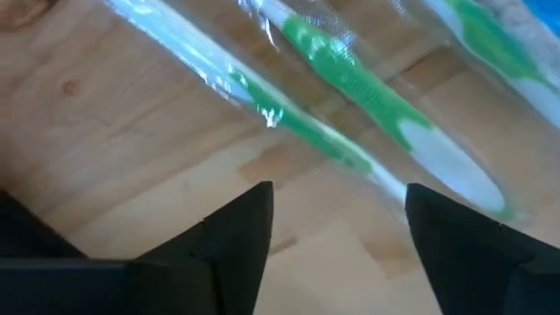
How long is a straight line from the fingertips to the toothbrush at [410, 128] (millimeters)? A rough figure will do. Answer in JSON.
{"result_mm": 38}
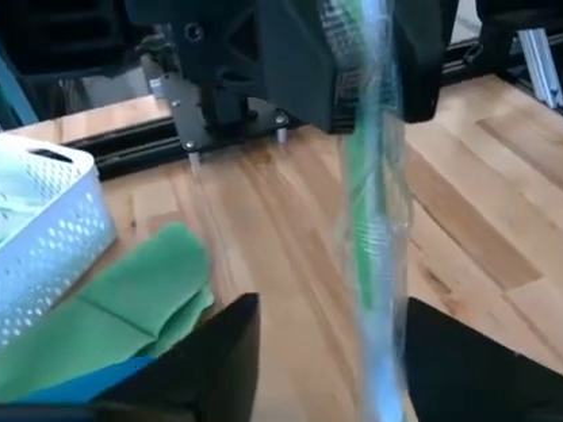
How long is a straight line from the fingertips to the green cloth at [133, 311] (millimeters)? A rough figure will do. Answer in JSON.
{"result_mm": 280}
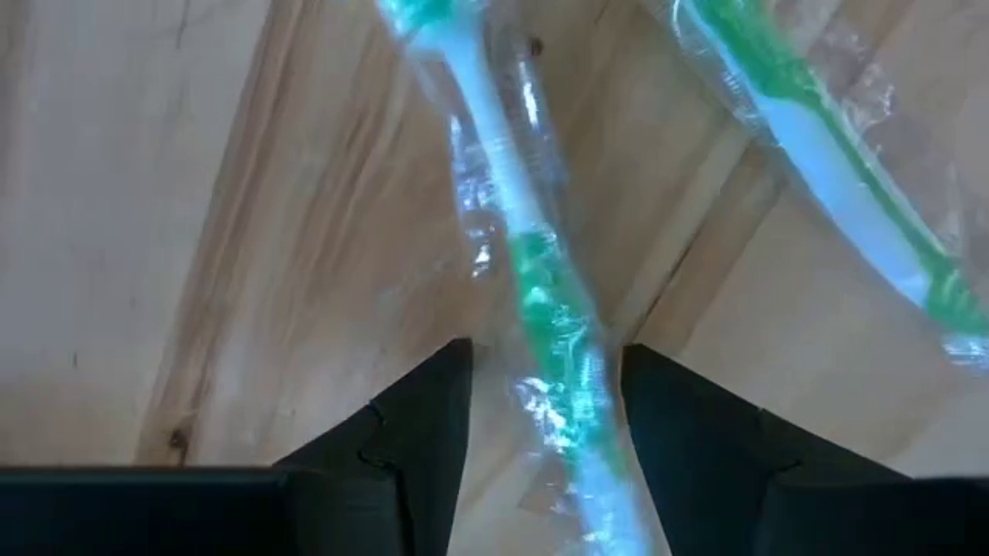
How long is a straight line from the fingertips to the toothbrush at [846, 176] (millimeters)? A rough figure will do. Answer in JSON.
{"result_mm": 72}
